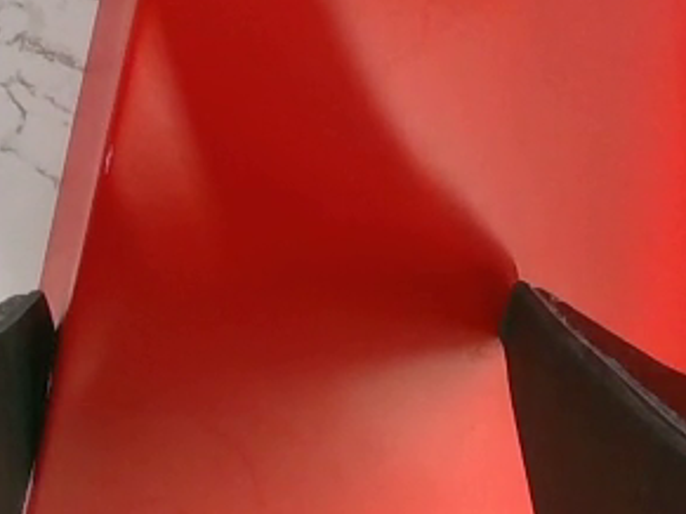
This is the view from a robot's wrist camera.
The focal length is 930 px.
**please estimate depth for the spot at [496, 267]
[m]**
0.148 m

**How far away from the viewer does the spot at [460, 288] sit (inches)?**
5.8 in

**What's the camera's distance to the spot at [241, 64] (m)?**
0.126 m

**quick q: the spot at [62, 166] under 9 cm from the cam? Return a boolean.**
false

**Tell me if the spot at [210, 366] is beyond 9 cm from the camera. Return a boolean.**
true

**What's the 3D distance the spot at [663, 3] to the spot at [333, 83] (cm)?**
5.5 cm

